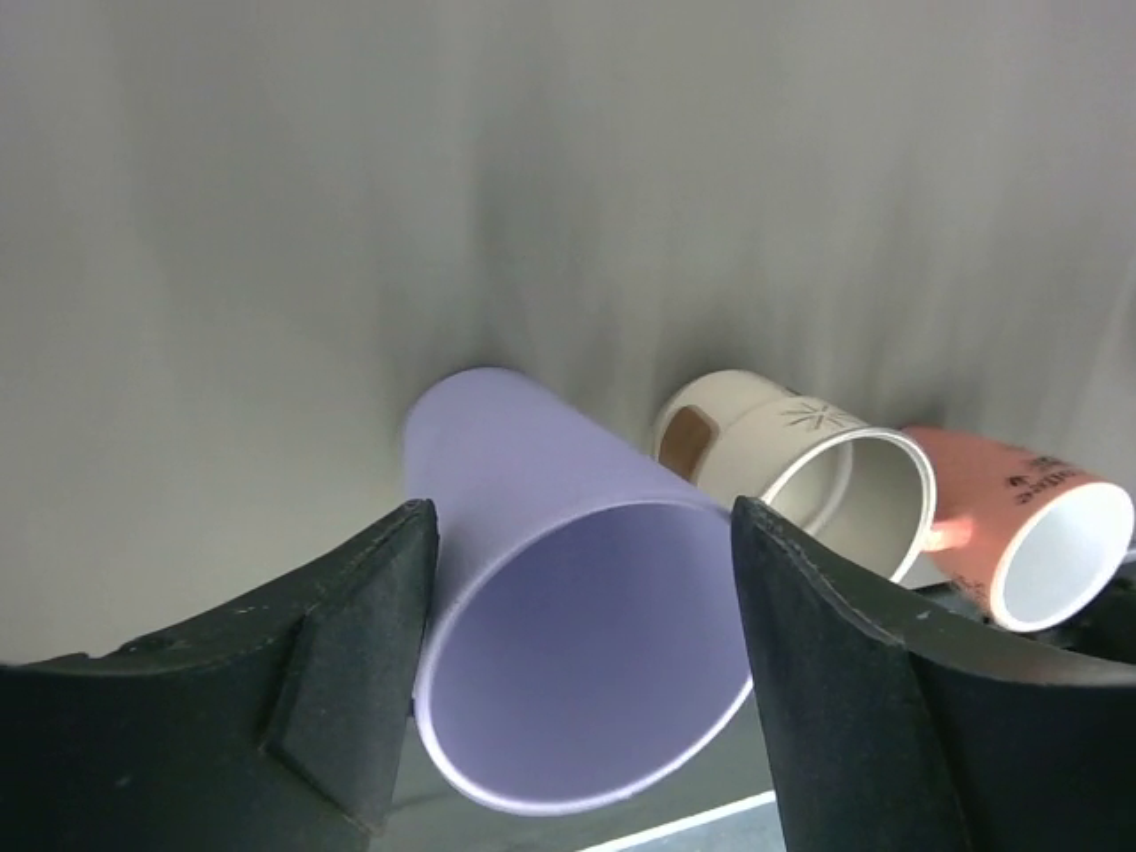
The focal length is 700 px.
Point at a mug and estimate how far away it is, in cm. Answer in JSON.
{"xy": [849, 480], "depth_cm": 27.7}
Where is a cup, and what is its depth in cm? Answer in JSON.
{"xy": [1055, 554], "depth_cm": 30.0}
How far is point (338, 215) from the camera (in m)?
0.218
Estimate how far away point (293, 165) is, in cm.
20.9
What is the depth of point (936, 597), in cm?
39.9
